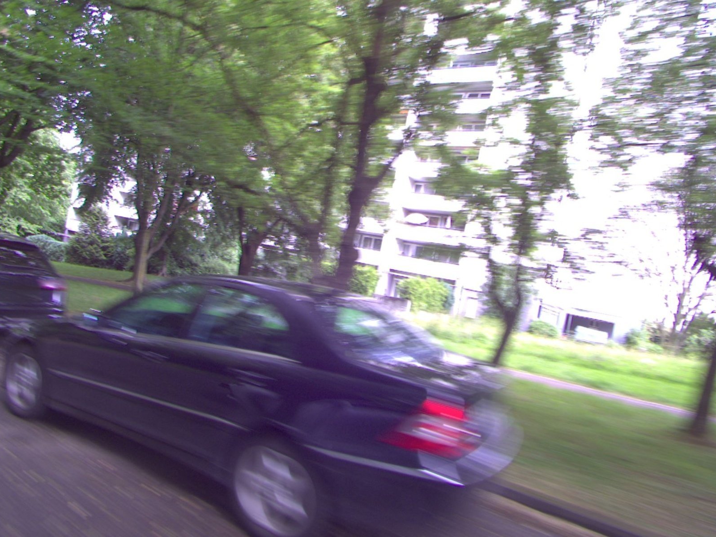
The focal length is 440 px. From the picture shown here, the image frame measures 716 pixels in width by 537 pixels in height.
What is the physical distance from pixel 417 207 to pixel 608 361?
2569 cm

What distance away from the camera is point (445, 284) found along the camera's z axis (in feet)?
107

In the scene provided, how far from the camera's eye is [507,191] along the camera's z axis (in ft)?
29.0

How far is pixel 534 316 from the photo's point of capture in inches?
1243

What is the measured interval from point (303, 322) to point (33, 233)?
171ft

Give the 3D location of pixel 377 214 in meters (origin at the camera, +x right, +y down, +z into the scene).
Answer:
(0.48, -1.28, 10.87)

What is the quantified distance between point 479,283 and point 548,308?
691cm

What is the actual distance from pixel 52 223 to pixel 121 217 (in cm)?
853

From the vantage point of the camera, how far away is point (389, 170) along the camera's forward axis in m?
5.76

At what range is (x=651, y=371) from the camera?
11966 millimetres

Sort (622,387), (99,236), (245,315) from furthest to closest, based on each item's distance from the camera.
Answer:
(99,236), (622,387), (245,315)

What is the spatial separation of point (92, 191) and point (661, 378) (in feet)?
98.8

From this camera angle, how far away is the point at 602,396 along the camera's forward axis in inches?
351

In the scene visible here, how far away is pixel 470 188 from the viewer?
855 centimetres

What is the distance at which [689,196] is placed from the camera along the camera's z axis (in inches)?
251

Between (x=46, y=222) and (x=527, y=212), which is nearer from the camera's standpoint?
(x=527, y=212)

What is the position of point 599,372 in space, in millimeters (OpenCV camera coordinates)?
(6727, 2781, 11845)

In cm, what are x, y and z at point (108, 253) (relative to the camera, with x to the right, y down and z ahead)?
(-2000, -119, 3683)

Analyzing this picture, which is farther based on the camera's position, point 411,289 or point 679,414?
point 411,289

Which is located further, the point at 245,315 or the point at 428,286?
the point at 428,286

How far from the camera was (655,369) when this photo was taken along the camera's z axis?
12.4 m

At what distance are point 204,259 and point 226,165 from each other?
28359 millimetres

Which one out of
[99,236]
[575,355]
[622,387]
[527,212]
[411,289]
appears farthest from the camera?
[99,236]
